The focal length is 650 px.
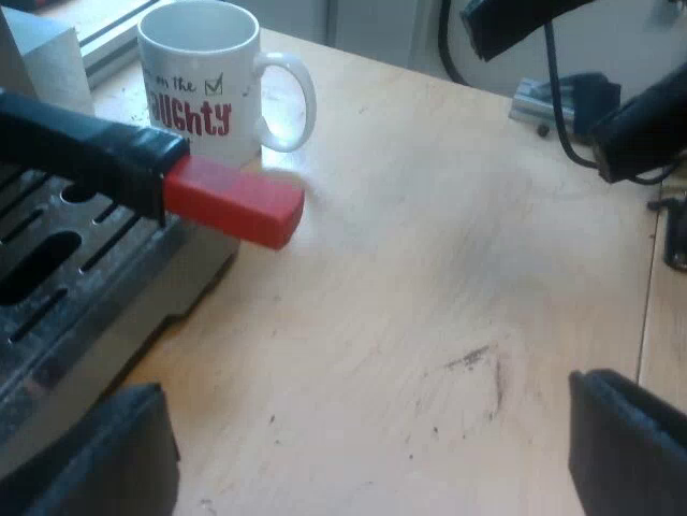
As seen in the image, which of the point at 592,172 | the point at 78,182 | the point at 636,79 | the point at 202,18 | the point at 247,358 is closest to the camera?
the point at 78,182

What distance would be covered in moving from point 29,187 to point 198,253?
0.323 ft

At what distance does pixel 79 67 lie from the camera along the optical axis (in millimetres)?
464

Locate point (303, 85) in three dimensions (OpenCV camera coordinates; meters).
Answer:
(-0.033, -0.129, 0.445)

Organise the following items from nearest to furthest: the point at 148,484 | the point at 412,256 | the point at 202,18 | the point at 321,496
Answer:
the point at 148,484, the point at 321,496, the point at 412,256, the point at 202,18

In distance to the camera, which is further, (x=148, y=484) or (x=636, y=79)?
(x=636, y=79)

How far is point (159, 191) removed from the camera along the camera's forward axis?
0.764 ft

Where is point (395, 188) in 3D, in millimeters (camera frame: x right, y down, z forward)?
(32, -64, 483)

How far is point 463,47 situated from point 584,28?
0.772ft

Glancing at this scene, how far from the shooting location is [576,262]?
0.441 meters

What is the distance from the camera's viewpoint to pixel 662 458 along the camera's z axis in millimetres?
87

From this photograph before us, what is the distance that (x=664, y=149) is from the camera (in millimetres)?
214

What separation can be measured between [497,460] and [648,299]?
16.9 centimetres

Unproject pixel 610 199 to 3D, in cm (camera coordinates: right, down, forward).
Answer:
(19.5, -5.7, 49.5)

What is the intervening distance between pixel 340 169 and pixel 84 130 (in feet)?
0.900

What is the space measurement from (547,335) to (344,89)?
0.985 ft

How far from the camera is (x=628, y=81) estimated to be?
1.300 m

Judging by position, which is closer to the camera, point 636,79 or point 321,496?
point 321,496

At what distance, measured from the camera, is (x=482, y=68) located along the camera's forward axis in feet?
4.481

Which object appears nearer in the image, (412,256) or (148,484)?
(148,484)

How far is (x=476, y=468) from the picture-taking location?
0.325 meters

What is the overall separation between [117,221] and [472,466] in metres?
0.223

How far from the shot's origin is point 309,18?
1.283 meters
